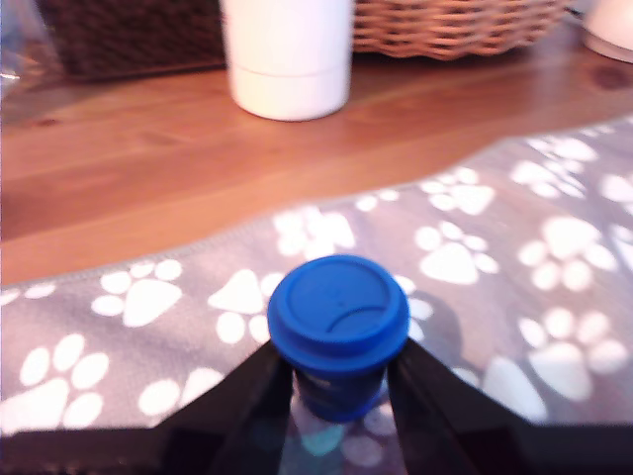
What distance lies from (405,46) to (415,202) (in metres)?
0.144

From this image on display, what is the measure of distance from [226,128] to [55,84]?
0.131 m

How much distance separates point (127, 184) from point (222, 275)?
0.081m

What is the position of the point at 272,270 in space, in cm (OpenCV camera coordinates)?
(-1.6, 1.2, 16.6)

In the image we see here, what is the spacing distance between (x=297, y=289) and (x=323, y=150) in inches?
5.63

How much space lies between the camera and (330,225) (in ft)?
0.606

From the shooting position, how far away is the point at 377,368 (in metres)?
0.098

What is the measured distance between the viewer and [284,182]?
0.701 feet

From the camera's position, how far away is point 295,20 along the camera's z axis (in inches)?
8.72

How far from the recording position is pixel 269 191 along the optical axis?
20.8 centimetres

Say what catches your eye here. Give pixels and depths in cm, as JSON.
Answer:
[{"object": "small dark-blue coffee capsule", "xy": [339, 317], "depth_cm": 9.8}]

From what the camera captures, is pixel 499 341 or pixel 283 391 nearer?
pixel 283 391

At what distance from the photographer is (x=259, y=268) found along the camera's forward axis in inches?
6.57

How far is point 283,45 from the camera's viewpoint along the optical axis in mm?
229

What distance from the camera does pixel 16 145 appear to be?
236mm

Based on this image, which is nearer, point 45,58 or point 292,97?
point 292,97

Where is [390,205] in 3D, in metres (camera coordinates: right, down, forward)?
(0.032, -0.014, 0.194)

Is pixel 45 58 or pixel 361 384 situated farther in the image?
pixel 45 58
